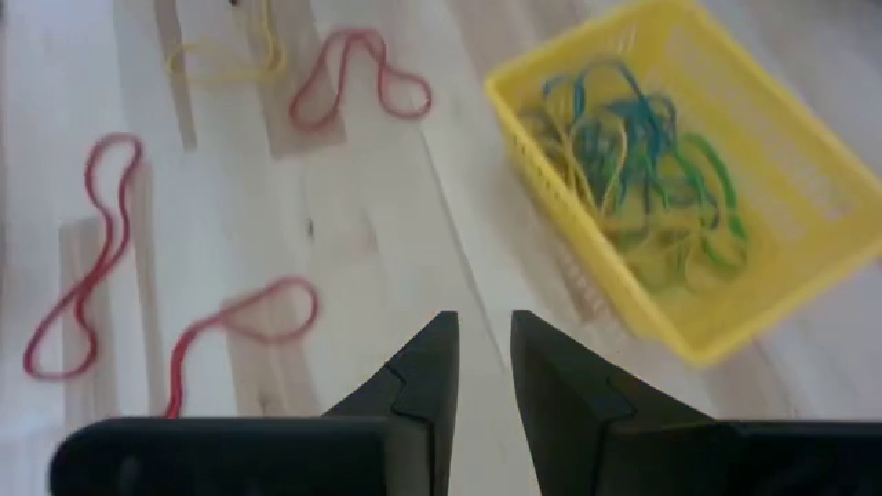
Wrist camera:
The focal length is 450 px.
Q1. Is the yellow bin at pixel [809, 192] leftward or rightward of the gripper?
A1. right

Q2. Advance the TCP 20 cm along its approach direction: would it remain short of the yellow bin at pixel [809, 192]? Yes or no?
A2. no

